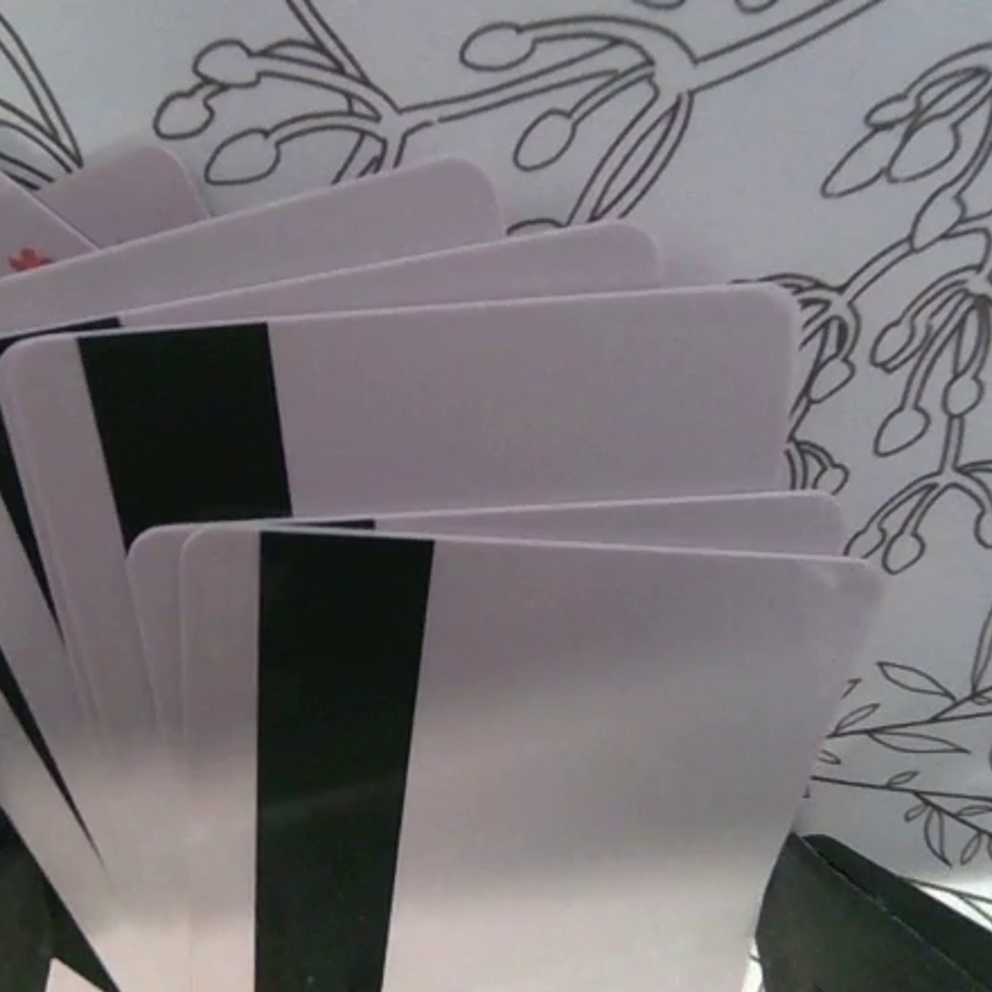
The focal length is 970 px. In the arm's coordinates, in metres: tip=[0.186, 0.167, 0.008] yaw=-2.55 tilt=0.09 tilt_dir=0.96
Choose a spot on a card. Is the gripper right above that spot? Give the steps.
Card: at (506, 722)
Going straight down, the gripper lands at: (413, 894)
Gap right in the picture ≈ 0.008 m
Gap up in the picture ≈ 0.026 m
Picture right, in the arm's axes = (cos(yaw), sin(yaw)) = (cos(-2.55), sin(-2.55)) = (-0.830, -0.558)
Picture up, in the arm's axes = (-sin(yaw), cos(yaw)) = (0.558, -0.830)
Move = gap right * picture right + gap up * picture up = 0.008 * (-0.830, -0.558) + 0.026 * (0.558, -0.830) = (0.008, -0.026) m
New position = tip + move = (0.186, 0.167) + (0.008, -0.026) = (0.194, 0.141) m
Distance to move = sqrt(0.008^2 + (-0.026)^2) = 0.027 m
Lined up (within 0.02 m)? 0.027 >= 0.02, so no
